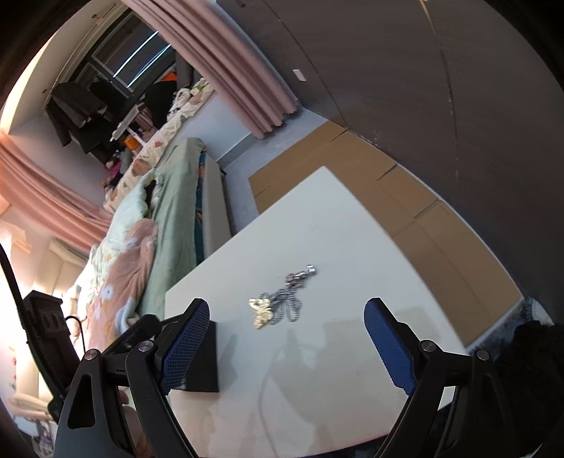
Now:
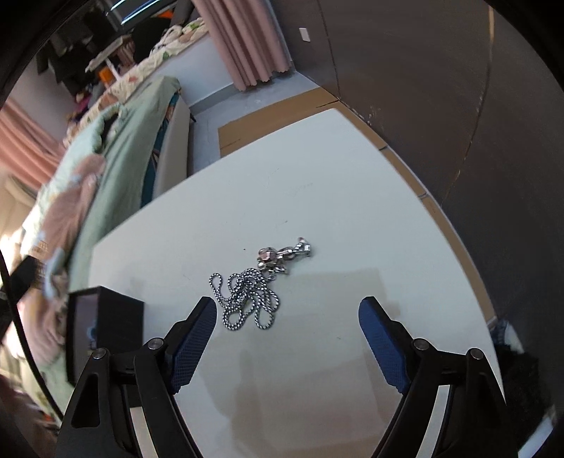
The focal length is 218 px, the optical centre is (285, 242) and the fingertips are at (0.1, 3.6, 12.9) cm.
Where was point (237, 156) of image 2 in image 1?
[273, 211]
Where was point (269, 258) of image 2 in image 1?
[291, 279]
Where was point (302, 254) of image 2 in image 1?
[310, 274]
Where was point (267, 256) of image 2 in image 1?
[290, 278]
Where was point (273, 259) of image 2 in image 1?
[294, 280]
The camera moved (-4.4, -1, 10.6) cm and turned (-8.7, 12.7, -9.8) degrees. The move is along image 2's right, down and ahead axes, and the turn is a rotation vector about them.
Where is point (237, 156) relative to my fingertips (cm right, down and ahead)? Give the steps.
Match in image 1: (273, 211)
Lens distortion: too large to triangulate
Depth ≈ 23.6 cm
Right of the camera ≈ -5.5 cm
Down from the camera ≈ -10.1 cm
Offset = (right, down, depth) - fingertips = (-5.5, -10.1, 23.6) - (0.1, 3.6, 12.9) = (-5.6, -13.7, 10.7) cm
Would closing now pinch that exact spot? no
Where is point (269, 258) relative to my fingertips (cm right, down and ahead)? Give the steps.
Match in image 1: (291, 279)
Lens distortion: small
Corrected for the turn = (291, 279) rotated by (8.7, -12.7, 9.8) degrees = (239, 242)
Disparity in x = 239 - 269 = -30 px
Pixels from centre = 239 - 285 = -46 px
Depth = (focal length * move right - pixels from centre * move ahead) / disparity = (218 * (-4.4) - (-46) * 10.6) / (-30) = (-959.2 - (-487.6)) / (-30) = -471.6 / (-30) = 15.7 cm
Right of the camera = (x - centre x) * depth / focal length = (269 - 285) * 15.7 / 218 = -1.2 cm
Down from the camera = (y - centre y) * depth / focal length = (258 - 242) * 15.7 / 218 = 1.2 cm
Offset = (right, down, depth) - fingertips = (-1.2, 1.2, 15.7) - (0.1, 3.6, 12.9) = (-1.3, -2.4, 2.8) cm
Would closing now pinch that exact spot? no
